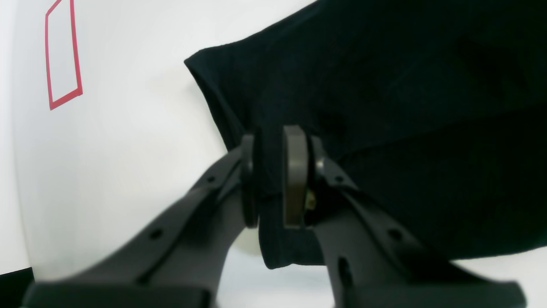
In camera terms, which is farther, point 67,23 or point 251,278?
point 67,23

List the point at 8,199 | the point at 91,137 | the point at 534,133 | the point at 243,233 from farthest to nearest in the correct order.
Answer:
the point at 8,199, the point at 91,137, the point at 243,233, the point at 534,133

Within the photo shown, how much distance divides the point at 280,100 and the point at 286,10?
73mm

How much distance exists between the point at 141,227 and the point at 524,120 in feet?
1.090

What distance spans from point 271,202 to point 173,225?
112 mm

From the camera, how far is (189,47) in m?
0.235

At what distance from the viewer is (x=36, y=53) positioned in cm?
40.5

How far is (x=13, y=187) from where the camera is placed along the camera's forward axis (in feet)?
1.454

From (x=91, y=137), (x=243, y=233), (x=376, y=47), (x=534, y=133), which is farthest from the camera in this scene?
(x=91, y=137)

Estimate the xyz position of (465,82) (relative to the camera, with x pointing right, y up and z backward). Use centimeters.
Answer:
(10.6, 3.9, -12.6)

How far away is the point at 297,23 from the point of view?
6.68 inches

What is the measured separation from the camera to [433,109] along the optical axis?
0.439ft

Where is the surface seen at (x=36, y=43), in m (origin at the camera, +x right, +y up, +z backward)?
(-0.406, 0.190, -0.406)

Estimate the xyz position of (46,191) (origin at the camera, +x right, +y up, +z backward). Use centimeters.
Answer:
(-36.8, -6.1, -38.5)

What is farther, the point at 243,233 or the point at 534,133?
the point at 243,233

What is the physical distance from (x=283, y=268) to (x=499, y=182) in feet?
0.484

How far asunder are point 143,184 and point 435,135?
279 millimetres

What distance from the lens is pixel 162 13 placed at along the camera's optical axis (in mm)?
256

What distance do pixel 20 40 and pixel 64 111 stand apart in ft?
0.768

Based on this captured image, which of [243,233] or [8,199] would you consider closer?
[243,233]

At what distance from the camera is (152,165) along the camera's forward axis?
0.855 ft

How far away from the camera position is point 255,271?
194 millimetres

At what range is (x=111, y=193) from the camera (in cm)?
29.8
